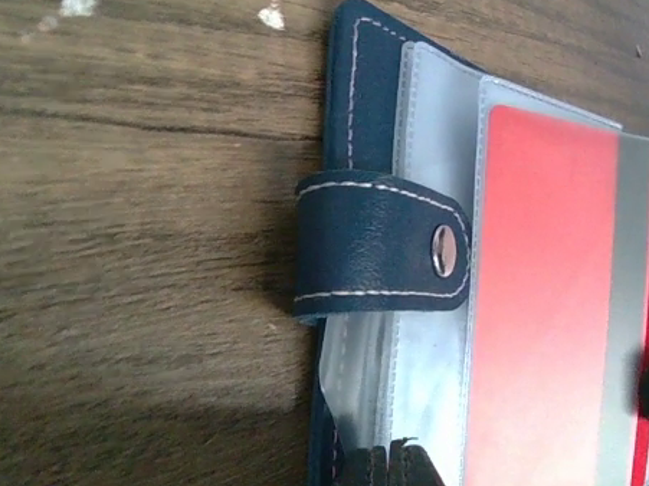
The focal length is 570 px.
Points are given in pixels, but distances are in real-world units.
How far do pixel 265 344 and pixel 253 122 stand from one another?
3.7 cm

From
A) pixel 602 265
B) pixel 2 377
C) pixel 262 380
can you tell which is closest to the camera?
pixel 2 377

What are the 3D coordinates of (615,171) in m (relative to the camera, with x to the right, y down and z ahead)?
(0.067, -0.017, 0.124)

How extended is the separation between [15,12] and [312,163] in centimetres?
4.8

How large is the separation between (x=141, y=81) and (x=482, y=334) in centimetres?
7.4

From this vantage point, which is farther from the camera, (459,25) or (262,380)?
(459,25)

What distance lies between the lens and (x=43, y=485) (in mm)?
69

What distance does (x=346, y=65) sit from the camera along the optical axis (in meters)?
0.105

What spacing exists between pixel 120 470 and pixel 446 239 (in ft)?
0.207

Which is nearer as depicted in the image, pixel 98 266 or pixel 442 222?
pixel 98 266

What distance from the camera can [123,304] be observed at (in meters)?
0.079

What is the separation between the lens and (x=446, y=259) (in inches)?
3.95

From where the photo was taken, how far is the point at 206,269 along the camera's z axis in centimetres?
8.7

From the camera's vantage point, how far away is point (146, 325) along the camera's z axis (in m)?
0.080

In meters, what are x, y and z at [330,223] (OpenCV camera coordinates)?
(0.001, -0.003, 0.088)

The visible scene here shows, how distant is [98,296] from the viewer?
0.251 feet

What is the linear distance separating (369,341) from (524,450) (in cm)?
4.4

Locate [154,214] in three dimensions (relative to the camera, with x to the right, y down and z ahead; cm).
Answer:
(-2.4, -0.4, 8.3)

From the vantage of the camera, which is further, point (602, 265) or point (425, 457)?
point (602, 265)

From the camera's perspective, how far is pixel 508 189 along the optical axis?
0.113 metres

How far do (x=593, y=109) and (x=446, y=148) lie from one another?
109mm

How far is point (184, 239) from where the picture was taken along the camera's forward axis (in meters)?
0.086

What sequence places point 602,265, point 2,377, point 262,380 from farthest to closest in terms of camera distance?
point 602,265
point 262,380
point 2,377
